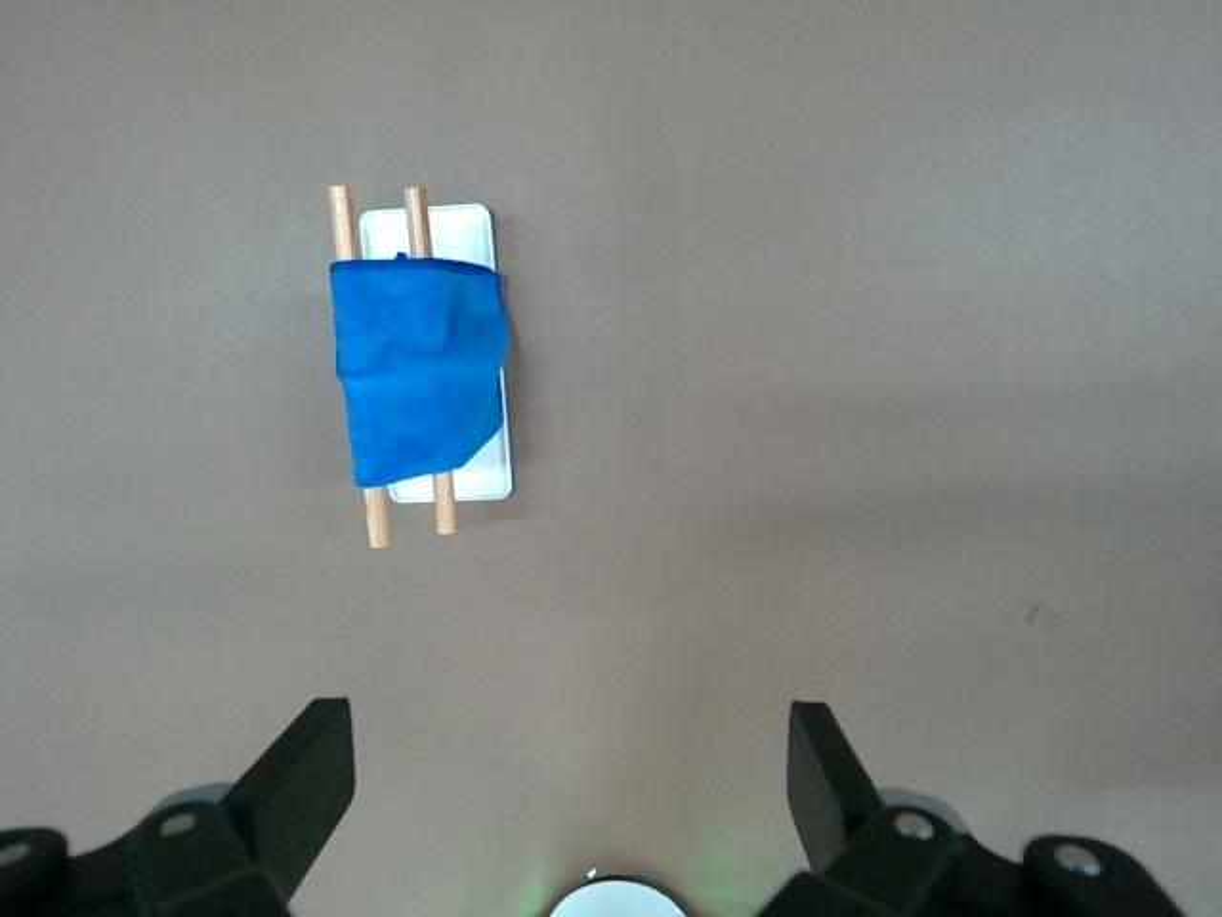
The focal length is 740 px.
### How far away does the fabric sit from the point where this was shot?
About 50.1 cm.

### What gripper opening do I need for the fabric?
About 11.9 cm.

